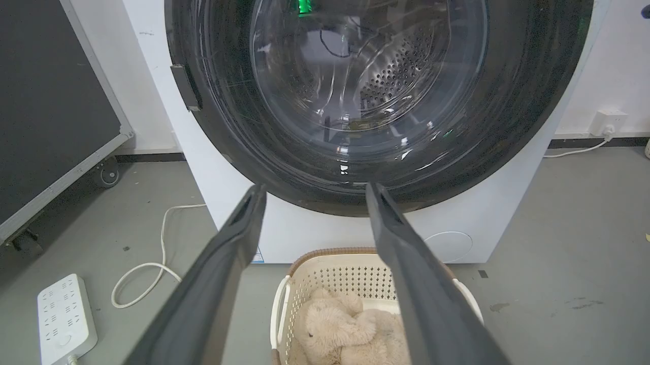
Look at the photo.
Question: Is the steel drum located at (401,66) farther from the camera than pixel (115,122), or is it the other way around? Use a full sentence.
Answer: Depth comparison of the steel drum located at (401,66) and pixel (115,122): the farther is pixel (115,122).

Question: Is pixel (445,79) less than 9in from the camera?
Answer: no

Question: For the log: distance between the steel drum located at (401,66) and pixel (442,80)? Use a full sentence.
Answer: As the crow flies, the steel drum located at (401,66) to pixel (442,80) is 2.5in.

